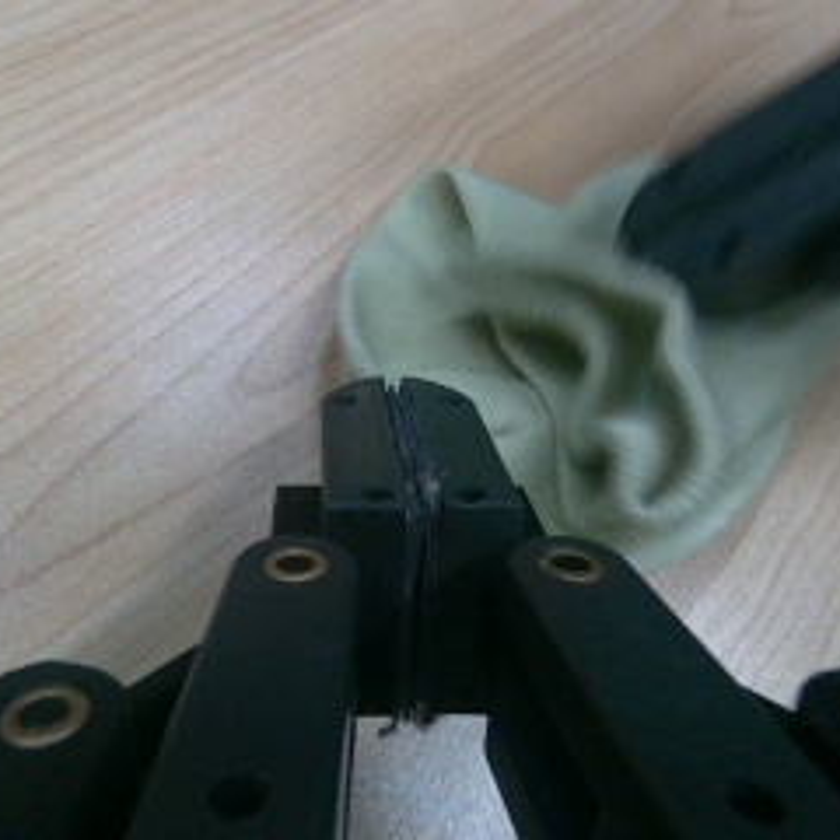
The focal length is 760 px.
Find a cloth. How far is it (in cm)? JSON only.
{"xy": [635, 397], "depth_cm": 9.9}
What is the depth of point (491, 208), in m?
0.127
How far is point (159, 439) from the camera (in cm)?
11.2
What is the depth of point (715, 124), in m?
0.179
